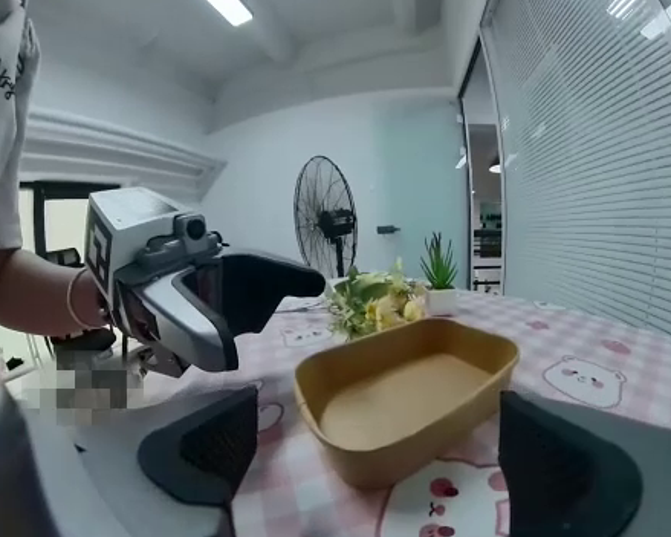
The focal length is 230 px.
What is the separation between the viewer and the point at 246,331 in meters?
0.227

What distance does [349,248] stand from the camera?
1.533m

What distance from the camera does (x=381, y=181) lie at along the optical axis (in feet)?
7.122

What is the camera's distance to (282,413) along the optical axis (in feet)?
0.599

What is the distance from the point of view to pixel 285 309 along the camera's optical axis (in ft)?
1.633

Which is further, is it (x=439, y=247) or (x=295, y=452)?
(x=439, y=247)

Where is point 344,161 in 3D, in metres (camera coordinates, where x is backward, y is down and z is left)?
(-2.251, -1.088, -0.072)

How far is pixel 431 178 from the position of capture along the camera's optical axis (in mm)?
2030

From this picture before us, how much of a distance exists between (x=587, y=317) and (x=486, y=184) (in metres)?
2.359

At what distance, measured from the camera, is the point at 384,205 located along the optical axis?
2.196m

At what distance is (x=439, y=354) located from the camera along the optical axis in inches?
8.93

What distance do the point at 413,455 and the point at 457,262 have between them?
2.304 meters

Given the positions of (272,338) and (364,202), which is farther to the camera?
(364,202)

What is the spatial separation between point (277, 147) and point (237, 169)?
1.900ft

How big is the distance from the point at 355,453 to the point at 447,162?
2420 millimetres

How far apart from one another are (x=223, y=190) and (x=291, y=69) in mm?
1677

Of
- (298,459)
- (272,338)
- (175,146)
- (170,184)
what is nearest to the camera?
(298,459)

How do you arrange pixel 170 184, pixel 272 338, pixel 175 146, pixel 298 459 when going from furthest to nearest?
pixel 170 184 → pixel 175 146 → pixel 272 338 → pixel 298 459

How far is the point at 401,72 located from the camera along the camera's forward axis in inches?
77.76

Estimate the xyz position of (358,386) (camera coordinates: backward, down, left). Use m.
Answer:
(-0.203, 0.111, -0.019)

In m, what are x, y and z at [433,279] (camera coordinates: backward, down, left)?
(-0.366, 0.018, -0.164)

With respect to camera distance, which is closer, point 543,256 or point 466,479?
point 466,479

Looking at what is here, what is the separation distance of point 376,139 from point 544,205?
180.0cm
